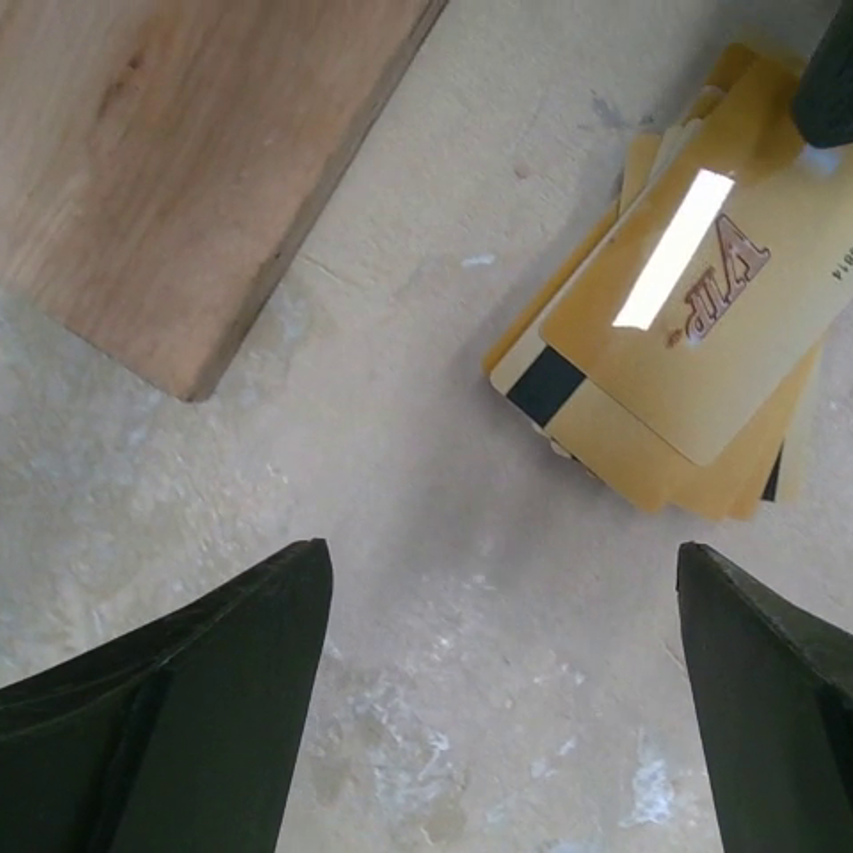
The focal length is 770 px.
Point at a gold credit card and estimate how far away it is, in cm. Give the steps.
Location: (704, 297)
Endpoints: (652, 185), (823, 329)
Size in pixels = √((823 − 652)² + (329 − 185)²) = 224 px
Physical size ≈ 5.4 cm
Depth = focal length × physical size ÷ size in pixels = 770 × 5.4 ÷ 224 = 18.6 cm
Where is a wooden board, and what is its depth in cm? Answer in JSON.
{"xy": [112, 141], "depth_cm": 20.4}
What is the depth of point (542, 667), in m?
0.222
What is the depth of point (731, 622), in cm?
10.8
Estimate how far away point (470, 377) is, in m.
0.216
